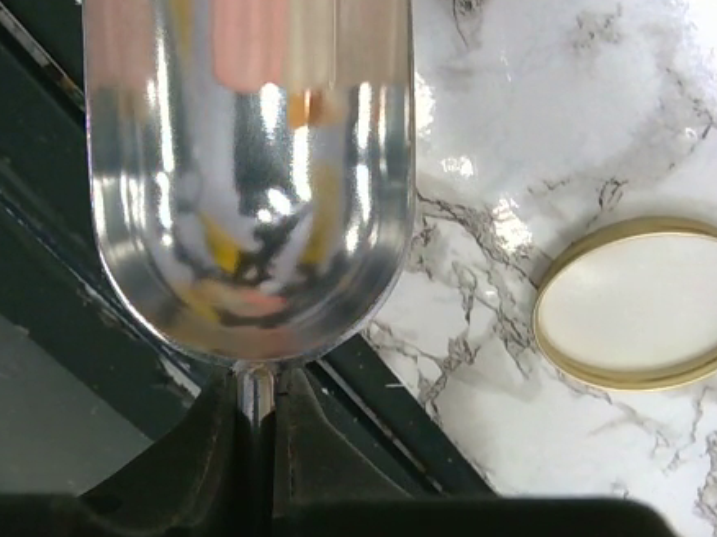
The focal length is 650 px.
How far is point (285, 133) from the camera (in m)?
0.108
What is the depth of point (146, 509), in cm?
6.9
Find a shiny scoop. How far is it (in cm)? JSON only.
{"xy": [248, 20], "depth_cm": 10.3}
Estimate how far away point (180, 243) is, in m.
0.114
